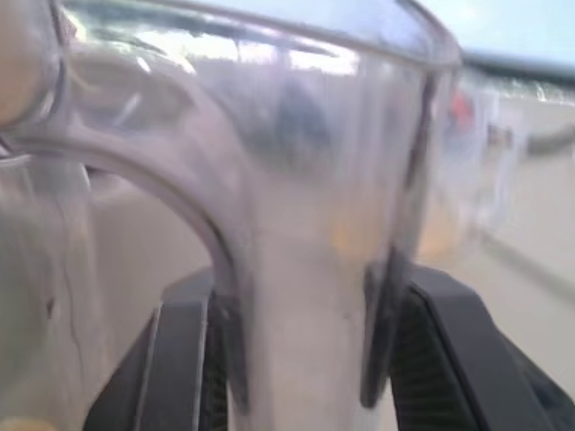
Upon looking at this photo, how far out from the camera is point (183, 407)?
0.063 m

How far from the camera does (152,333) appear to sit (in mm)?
73

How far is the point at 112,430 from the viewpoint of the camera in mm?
60

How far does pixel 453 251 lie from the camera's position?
40.5cm

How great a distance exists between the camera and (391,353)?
77mm

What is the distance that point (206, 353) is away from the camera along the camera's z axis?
70 mm

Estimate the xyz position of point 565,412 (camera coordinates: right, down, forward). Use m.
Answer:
(0.030, 0.021, 0.065)

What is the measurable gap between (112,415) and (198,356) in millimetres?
12

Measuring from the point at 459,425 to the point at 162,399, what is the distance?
0.032 meters

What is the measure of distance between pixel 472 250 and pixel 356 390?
0.355 m

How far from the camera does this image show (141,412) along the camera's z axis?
0.062 metres

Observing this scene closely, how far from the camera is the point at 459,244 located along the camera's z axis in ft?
1.351

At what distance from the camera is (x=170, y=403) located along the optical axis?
0.207ft

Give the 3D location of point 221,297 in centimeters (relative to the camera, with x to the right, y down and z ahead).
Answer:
(-0.8, 1.0, 7.2)

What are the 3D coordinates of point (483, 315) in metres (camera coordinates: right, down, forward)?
(0.025, 0.013, 0.078)
